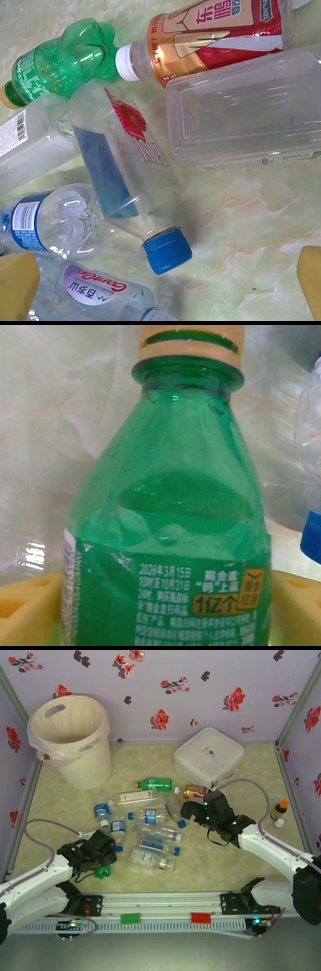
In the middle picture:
<question>Verify: the spot at pixel (x=34, y=557) has smaller depth from the camera than the spot at pixel (x=238, y=485). (yes/no)</question>
<answer>No</answer>
<question>Depth of the spot at pixel (x=113, y=386) from the viewer? I need it in millimetres. No need to be exact. Digits only.</question>
<answer>103</answer>
<question>The spot at pixel (x=145, y=435) — depth? I need it in millimetres. No need to be exact. Digits only.</question>
<answer>71</answer>
<question>What depth does the camera see the spot at pixel (x=238, y=634) at? I need it in millimetres. No need to be exact. Digits only.</question>
<answer>63</answer>
